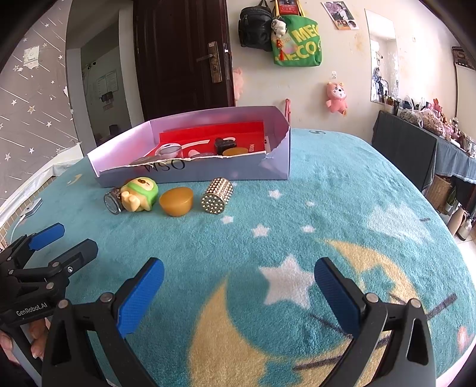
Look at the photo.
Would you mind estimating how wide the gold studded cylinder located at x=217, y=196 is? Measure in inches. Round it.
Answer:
1 inch
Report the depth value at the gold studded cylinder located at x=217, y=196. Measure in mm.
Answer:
163 millimetres
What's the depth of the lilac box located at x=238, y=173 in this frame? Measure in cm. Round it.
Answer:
21 centimetres
